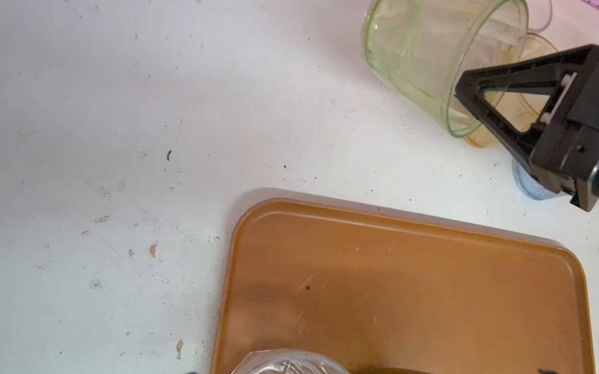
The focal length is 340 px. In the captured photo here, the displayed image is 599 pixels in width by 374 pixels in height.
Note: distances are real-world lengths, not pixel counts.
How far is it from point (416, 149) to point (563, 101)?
18.8cm

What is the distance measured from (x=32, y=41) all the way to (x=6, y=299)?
0.510 ft

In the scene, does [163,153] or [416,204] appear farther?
[416,204]

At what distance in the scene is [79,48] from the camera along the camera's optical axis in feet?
0.911

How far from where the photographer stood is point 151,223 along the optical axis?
0.258 meters

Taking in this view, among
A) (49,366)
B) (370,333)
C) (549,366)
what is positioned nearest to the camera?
(49,366)

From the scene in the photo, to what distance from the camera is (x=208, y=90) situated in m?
0.292

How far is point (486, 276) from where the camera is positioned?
0.307m

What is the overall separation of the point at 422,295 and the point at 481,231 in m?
0.099

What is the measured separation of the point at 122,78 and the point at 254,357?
0.208 metres

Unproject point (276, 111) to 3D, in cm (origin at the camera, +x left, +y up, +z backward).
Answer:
(1.6, 5.9, -30.1)

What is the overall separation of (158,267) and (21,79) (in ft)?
0.463

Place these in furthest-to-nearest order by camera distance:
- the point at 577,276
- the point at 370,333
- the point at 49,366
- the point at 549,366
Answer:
the point at 577,276, the point at 549,366, the point at 370,333, the point at 49,366

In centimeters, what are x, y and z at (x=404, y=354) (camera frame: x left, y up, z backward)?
(-8.8, -13.2, -26.9)

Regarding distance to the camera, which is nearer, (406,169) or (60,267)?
(60,267)

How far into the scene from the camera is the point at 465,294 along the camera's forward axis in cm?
29.6

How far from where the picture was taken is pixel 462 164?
33.7 cm

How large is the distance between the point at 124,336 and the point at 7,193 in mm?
106

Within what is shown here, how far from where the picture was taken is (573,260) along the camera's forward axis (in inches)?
13.05

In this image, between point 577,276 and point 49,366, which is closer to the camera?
point 49,366

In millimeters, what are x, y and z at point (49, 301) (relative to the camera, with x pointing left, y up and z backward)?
(144, -64, -236)

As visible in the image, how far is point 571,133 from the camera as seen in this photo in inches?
5.18

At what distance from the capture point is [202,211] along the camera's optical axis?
0.878 ft
